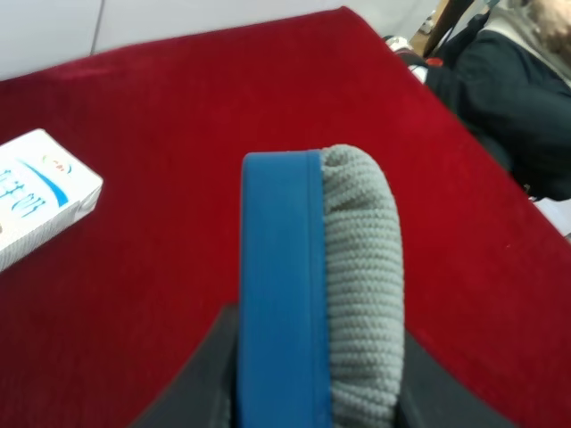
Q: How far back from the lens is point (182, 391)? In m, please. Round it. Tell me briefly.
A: The z-distance from the camera to point (182, 391) is 0.08 metres.
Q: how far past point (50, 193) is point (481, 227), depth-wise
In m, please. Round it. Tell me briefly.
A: Point (481, 227) is farther from the camera than point (50, 193) by 0.28 metres.
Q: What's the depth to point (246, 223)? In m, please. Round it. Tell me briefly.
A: In camera coordinates, point (246, 223) has a depth of 0.09 metres.
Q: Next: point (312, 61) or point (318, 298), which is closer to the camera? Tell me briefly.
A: Measured from the camera, the closer of point (312, 61) and point (318, 298) is point (318, 298).
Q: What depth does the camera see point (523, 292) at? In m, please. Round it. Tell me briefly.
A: Point (523, 292) appears at a camera distance of 0.63 metres.
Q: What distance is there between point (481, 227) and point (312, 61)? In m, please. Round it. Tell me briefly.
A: The estimated distance from point (312, 61) to point (481, 227) is 0.30 metres.
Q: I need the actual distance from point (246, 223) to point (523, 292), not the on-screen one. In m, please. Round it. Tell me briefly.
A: Measured in 3D, the distance from point (246, 223) to point (523, 292) is 0.61 metres.
